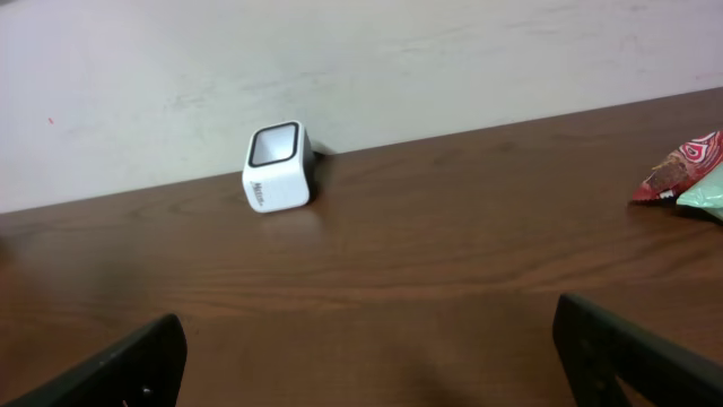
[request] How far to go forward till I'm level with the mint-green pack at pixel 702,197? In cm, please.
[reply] 20.5 cm
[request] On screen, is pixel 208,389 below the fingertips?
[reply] Yes
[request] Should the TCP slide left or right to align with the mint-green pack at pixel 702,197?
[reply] Right
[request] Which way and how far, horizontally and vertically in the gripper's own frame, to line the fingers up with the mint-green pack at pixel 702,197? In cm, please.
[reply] Right by 28.3 cm / down by 5.0 cm
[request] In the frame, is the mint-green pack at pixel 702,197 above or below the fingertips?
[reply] Above
